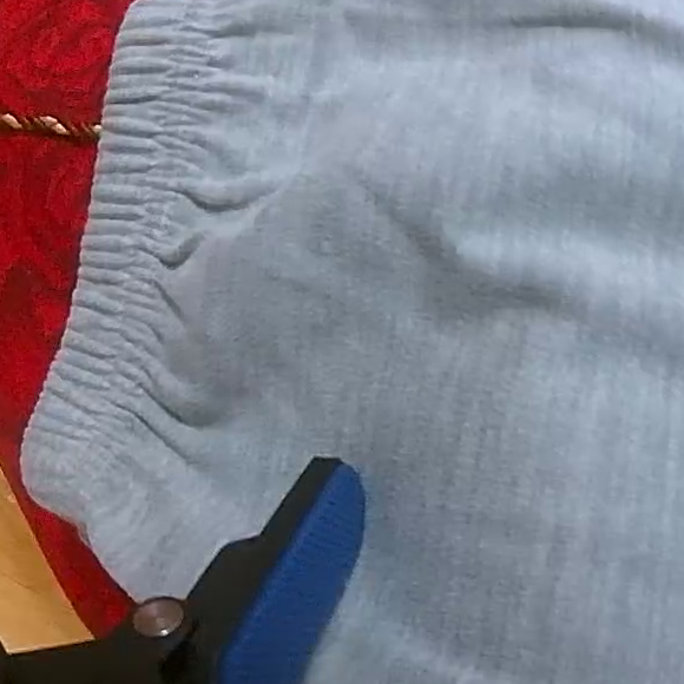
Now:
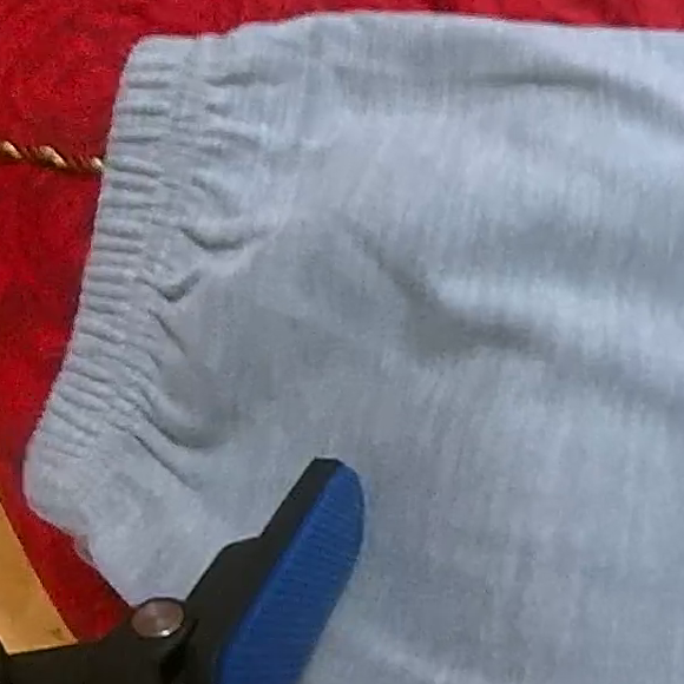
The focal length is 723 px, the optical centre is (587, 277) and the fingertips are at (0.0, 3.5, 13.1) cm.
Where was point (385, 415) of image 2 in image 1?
[401, 387]
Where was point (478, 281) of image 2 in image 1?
[501, 236]
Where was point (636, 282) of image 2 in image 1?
[675, 236]
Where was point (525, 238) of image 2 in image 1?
[552, 189]
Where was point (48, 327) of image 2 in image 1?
[52, 303]
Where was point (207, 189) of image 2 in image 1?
[210, 147]
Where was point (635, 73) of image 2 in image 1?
[669, 13]
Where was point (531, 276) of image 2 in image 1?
[560, 230]
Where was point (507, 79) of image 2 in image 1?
[531, 21]
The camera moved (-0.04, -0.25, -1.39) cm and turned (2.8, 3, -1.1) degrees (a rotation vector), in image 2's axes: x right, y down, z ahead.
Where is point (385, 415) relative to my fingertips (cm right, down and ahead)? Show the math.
Same point in image 1: (401, 387)
Lens distortion: too large to triangulate
Depth ≈ 13.0 cm
Right of the camera ≈ -3.8 cm
Down from the camera ≈ 2.6 cm
Offset = (right, down, depth) - fingertips = (-3.8, 2.6, 13.0) - (0.0, 3.5, 13.1) = (-3.8, -0.9, -0.1) cm
Between the fingers? maybe
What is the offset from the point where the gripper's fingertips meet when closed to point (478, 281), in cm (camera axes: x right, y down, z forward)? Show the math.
Same point in image 1: (501, 236)
Lens distortion: small
Without the rotation = (501, 236) rotated by (-2.8, -3, 1.1) degrees = (463, 269)
Shift in x = 463 - 478 = -15 px
Pixels from centre = 463 - 587 = -124 px
Depth = (focal length · move right - pixels from centre · move ahead) / shift = (723 · (-0.04) - (-124) · (-1.39)) / (-15) = (-28.92 - 172.36) / (-15) = -201.28 / (-15) = 13.4 cm
Right of the camera = (x - centre x) · depth / focal length = (478 - 587) · 13.4 / 723 = -2.0 cm
Down from the camera = (y - centre y) · depth / focal length = (281 - 277) · 13.4 / 723 = 0.1 cm
Offset = (right, down, depth) - fingertips = (-2.0, 0.1, 13.4) - (0.0, 3.5, 13.1) = (-2.0, -3.4, 0.3) cm
Between the fingers? no
